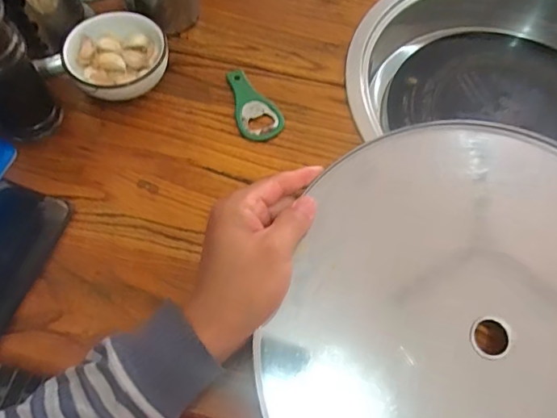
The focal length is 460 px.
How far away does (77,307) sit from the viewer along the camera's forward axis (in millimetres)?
374

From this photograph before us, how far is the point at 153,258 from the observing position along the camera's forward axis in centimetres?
39.8

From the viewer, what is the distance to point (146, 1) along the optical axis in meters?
0.494

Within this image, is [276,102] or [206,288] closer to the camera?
[206,288]

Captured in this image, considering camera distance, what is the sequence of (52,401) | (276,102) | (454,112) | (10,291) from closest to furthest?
1. (52,401)
2. (10,291)
3. (276,102)
4. (454,112)

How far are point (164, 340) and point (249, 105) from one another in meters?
0.248

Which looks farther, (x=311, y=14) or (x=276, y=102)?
(x=311, y=14)

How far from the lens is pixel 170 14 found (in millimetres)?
519

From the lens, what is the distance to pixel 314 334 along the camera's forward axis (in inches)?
21.98

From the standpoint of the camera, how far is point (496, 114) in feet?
1.797

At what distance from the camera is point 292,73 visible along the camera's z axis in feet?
1.649

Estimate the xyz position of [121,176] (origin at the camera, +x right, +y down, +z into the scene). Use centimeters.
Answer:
(-14.8, -3.1, 43.7)

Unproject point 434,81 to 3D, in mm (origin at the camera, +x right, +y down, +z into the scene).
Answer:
(192, -157, 569)

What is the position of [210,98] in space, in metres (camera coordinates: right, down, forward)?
(-0.071, -0.115, 0.481)

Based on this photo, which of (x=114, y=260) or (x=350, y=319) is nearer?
(x=114, y=260)

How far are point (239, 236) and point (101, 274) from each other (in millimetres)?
148

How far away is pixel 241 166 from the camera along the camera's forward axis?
44.6 cm

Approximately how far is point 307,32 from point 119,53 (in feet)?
0.693

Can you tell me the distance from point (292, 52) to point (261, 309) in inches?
12.57

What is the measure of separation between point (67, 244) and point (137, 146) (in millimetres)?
115

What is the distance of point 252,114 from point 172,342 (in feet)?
0.781

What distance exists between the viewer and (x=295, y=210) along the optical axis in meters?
0.357

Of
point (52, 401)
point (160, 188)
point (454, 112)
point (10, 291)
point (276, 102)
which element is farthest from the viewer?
point (454, 112)
